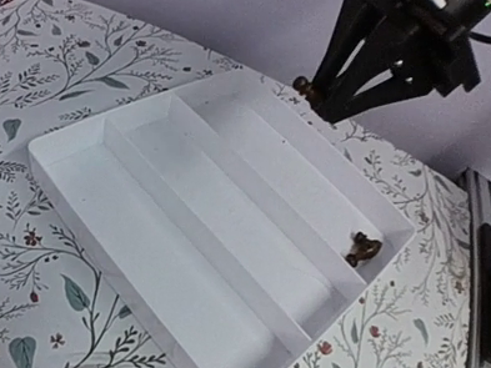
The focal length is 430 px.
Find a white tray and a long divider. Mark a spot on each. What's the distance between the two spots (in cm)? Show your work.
White tray: pixel (215, 210), depth ≈ 37.7 cm
Long divider: pixel (134, 161), depth ≈ 36.8 cm
Difference in the image plane ≈ 8.3 cm
Depth difference = 37.7 - 36.8 = 0.9 cm
Straight-line distance = √(difference in the image plane² + depth difference²) = √(8.3² + 0.9²) = 8.3 cm
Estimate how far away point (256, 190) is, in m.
0.39
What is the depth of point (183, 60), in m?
0.51
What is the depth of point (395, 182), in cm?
46.7
